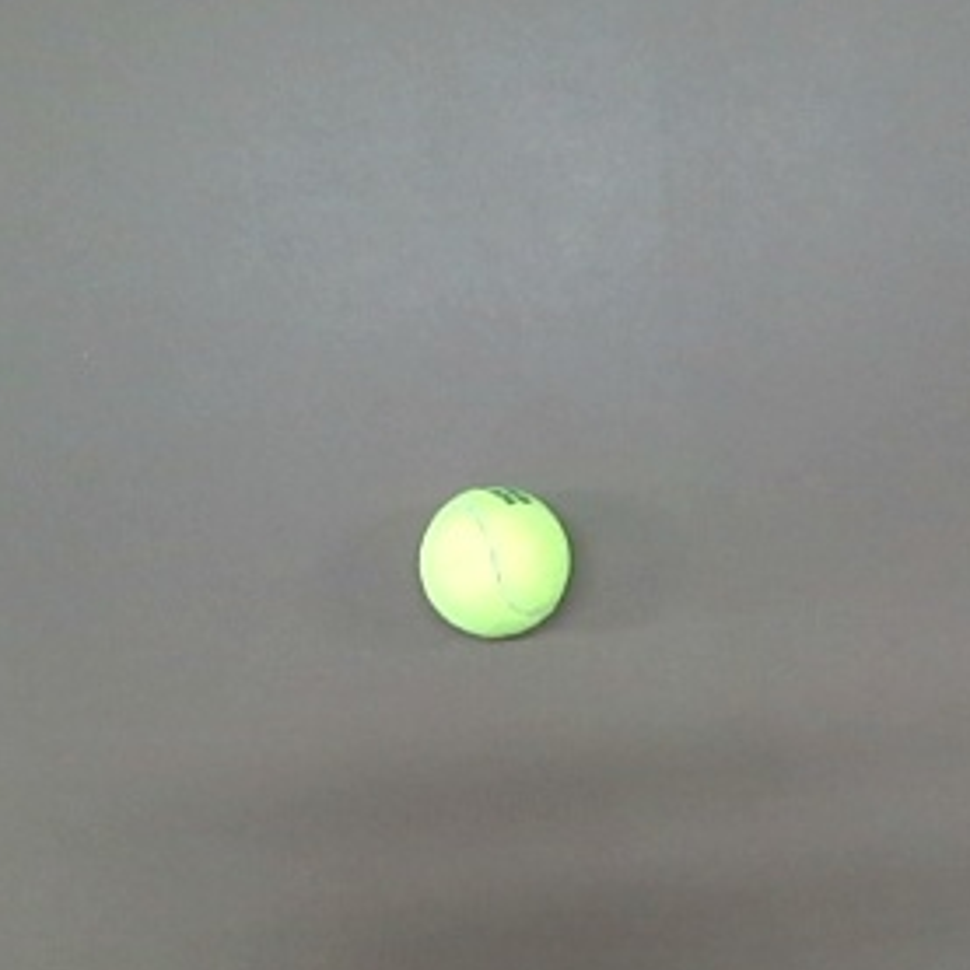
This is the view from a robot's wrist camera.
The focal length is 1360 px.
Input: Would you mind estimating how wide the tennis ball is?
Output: 6.7 centimetres
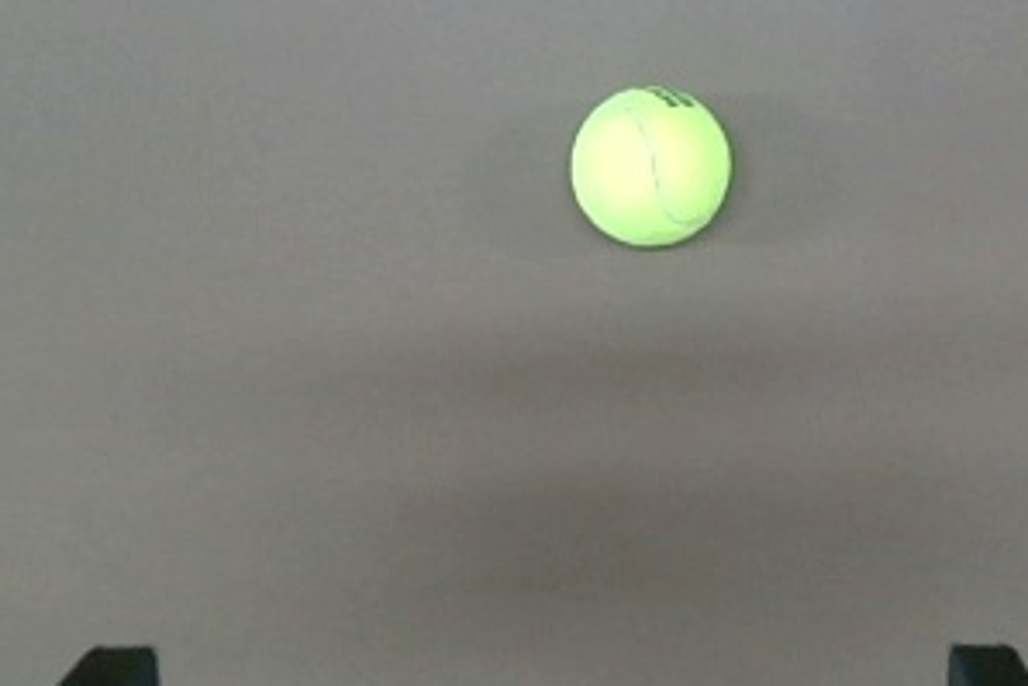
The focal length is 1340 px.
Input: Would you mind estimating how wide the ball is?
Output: 6.6 centimetres
